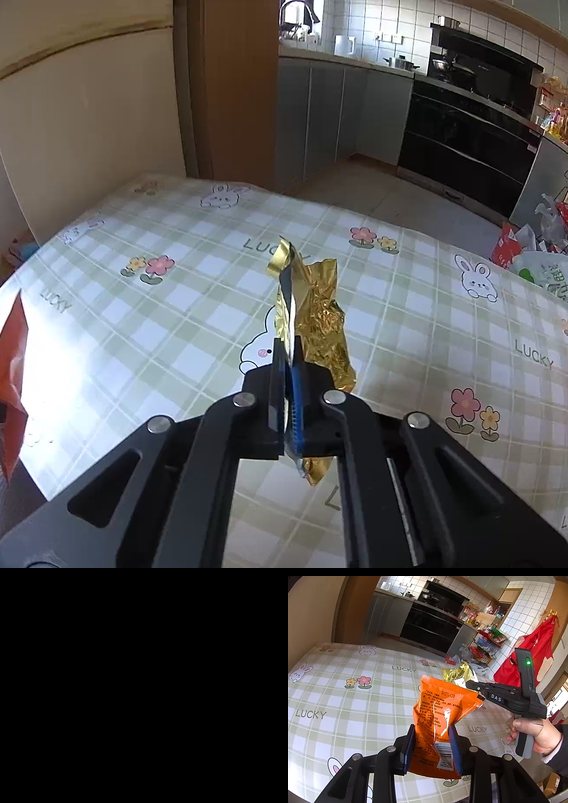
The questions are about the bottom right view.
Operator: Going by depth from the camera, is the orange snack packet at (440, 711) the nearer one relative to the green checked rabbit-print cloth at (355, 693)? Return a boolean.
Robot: True
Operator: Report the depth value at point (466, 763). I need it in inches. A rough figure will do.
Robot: 3
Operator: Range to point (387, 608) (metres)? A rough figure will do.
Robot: 1.44
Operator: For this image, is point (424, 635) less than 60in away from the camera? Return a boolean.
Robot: False
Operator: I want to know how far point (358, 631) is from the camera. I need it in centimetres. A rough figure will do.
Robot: 71
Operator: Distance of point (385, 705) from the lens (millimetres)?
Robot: 278
